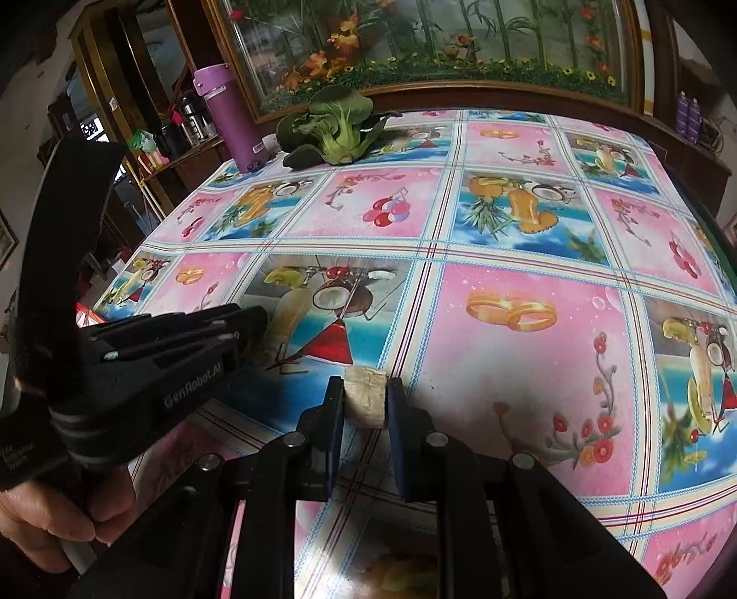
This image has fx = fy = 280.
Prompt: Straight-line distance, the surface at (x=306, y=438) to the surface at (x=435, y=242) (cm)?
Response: 15.6 cm

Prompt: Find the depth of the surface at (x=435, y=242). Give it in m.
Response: 0.189 m

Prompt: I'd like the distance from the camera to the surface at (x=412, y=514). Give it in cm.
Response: 9.4 cm

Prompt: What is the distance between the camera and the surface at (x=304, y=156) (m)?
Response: 0.324 m

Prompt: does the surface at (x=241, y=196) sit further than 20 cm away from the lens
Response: yes

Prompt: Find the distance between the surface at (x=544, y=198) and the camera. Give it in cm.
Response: 19.9 cm

